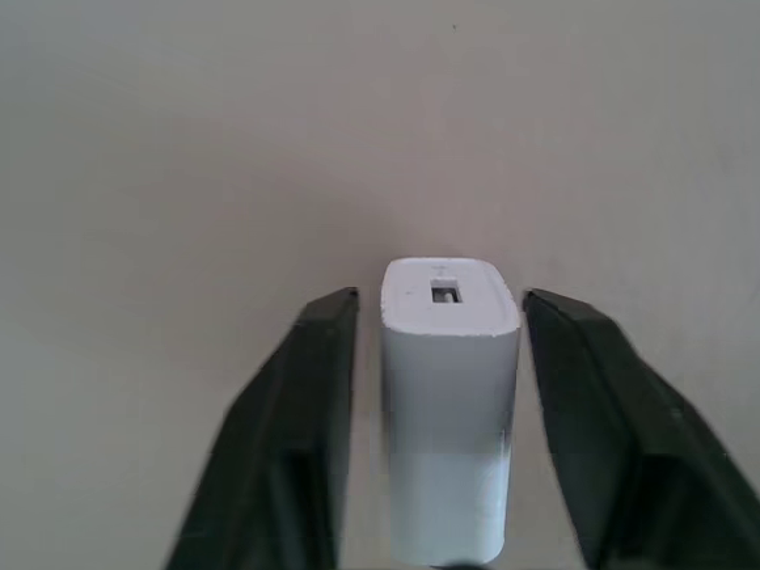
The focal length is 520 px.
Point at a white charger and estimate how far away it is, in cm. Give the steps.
Location: (451, 396)
Endpoints: (383, 412), (513, 412)
Apparent span = 513 − 383 = 130 px
Actual span ≈ 2.3 cm
Distance = focal length × actual span ÷ apparent span = 520 × 2.3 ÷ 130 = 9.2 cm
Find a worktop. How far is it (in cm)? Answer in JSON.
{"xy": [363, 106], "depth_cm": 10.7}
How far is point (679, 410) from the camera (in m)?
0.07
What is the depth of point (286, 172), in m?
0.11
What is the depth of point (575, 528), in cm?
7.9
